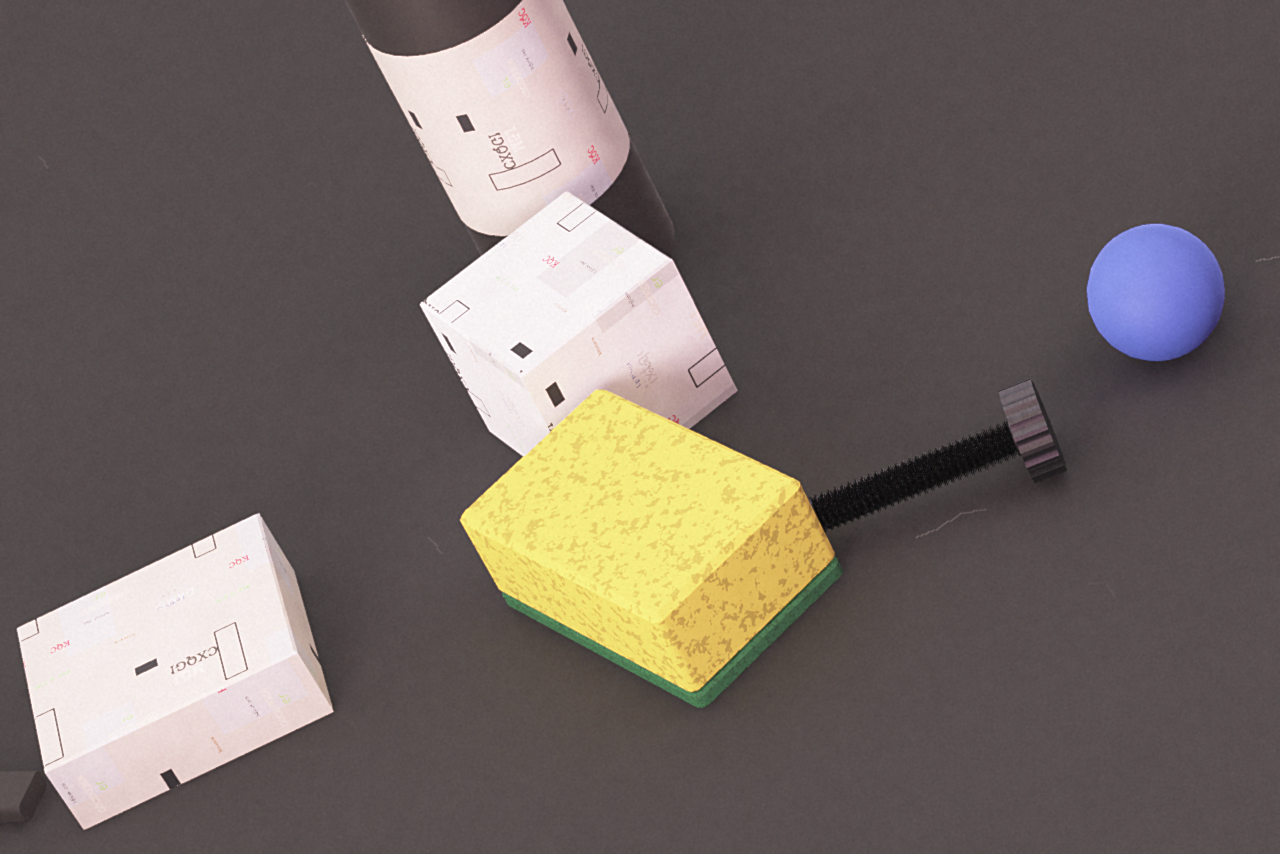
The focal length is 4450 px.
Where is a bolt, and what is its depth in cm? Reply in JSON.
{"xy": [953, 461], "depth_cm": 128.0}
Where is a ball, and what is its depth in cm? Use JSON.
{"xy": [1155, 292], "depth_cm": 127.6}
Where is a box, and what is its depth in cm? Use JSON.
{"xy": [575, 327], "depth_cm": 132.5}
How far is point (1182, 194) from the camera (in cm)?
135.5
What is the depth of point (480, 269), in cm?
136.5
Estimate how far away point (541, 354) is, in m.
1.322
